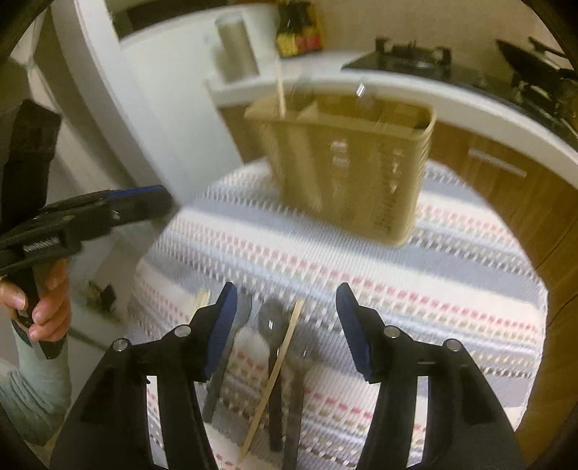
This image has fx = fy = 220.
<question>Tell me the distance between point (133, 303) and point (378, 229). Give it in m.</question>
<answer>About 0.331 meters</answer>
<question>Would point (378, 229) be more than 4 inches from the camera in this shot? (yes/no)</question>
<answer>Yes</answer>
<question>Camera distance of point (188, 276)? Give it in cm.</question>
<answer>About 25.4 centimeters</answer>
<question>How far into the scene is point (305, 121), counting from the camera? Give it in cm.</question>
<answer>About 16.8 centimeters</answer>
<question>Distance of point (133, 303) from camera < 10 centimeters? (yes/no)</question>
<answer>No</answer>
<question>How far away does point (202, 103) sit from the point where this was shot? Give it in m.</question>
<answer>About 0.531 meters</answer>
